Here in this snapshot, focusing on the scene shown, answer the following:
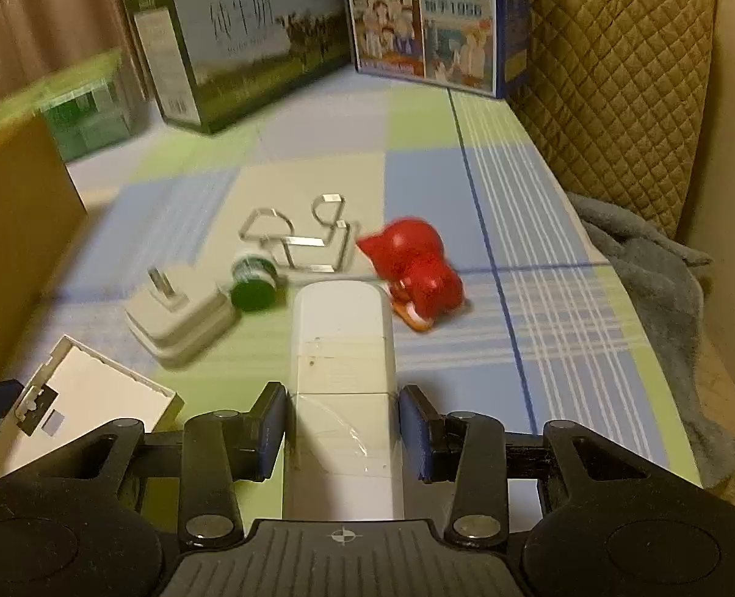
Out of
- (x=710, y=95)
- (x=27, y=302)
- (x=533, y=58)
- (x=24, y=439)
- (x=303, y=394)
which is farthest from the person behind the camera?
(x=710, y=95)

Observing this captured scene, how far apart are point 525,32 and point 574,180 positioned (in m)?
0.27

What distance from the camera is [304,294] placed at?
0.17 meters

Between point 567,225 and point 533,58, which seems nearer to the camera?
point 567,225

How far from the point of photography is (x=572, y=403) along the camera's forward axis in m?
0.23

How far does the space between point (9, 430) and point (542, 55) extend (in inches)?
27.51

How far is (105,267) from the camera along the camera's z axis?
354 mm

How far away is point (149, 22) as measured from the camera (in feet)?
1.38

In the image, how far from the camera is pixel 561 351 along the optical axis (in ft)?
0.83

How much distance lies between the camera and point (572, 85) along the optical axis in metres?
0.57

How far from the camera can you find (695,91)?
0.54 m

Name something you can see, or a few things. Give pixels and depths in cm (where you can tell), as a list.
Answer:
- green milk box [234,41]: 46.4 cm
- red figurine [419,268]: 26.8 cm
- green carton [87,113]: 48.4 cm
- small green-capped bottle [256,284]: 28.8 cm
- quilted chair [618,77]: 55.9 cm
- bent metal wire stand [307,242]

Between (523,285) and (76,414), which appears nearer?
(76,414)

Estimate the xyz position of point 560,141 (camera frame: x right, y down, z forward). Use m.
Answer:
(0.300, -0.238, 0.630)

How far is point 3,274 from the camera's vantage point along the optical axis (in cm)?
28.7

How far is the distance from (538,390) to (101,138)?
59.9cm

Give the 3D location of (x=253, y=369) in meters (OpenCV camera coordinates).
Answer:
(-0.068, 0.043, 0.268)

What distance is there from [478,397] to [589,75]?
0.57m
